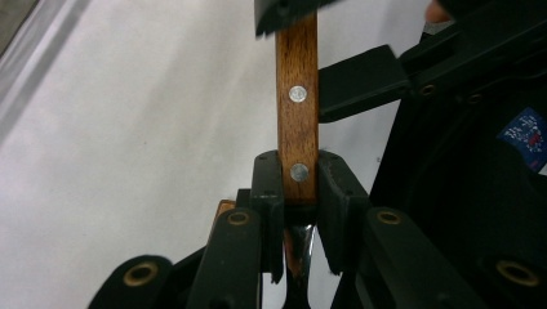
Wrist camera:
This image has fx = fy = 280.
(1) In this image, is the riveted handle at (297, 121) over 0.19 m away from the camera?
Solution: No
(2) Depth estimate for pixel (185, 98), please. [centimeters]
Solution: 17.9 cm
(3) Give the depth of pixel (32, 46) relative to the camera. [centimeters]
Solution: 17.2 cm
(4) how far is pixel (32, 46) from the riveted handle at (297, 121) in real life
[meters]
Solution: 0.188 m
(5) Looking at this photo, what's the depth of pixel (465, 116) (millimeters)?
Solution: 234 mm
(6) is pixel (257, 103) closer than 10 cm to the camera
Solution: No
